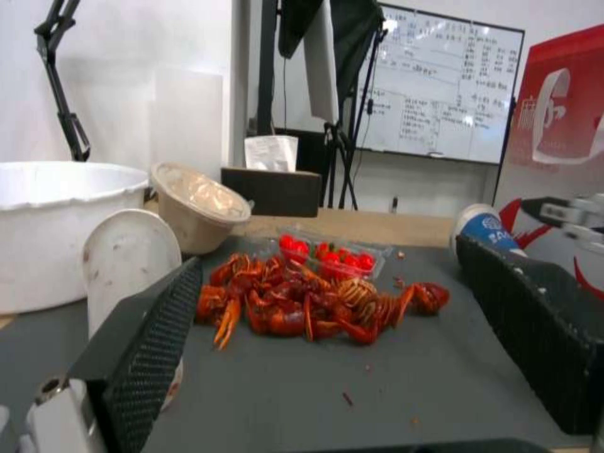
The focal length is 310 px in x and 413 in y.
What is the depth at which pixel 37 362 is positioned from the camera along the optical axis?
25.3cm

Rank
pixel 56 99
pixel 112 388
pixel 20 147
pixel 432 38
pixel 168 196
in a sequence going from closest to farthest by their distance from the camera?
pixel 112 388 < pixel 168 196 < pixel 56 99 < pixel 20 147 < pixel 432 38

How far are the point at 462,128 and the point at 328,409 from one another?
294.2cm

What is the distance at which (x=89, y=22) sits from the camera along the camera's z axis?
67.6 cm

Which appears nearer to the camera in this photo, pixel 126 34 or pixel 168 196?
pixel 168 196

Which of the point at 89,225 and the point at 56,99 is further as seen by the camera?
the point at 56,99

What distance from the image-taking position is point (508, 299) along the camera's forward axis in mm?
95

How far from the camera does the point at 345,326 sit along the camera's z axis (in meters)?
0.311

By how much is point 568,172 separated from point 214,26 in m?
0.714

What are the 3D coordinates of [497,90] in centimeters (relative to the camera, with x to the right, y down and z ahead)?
(173.2, -91.5, 267.1)

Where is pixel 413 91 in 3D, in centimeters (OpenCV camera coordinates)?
(94.5, -86.6, 256.2)

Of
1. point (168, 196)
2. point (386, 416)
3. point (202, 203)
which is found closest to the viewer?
point (386, 416)

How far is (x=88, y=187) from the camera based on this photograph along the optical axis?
46.0 centimetres

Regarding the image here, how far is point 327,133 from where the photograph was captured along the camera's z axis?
7.390ft

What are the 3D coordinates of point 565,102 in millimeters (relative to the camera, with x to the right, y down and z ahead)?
(392, -141, 449)

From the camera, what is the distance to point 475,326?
14.42 inches

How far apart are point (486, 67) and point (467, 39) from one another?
26.3cm

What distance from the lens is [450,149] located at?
107.46 inches

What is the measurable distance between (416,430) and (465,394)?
68 mm

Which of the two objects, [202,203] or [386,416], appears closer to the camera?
[386,416]

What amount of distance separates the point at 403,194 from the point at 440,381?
289.5 centimetres

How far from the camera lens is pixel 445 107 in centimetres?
263.5

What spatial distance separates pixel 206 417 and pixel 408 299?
245mm
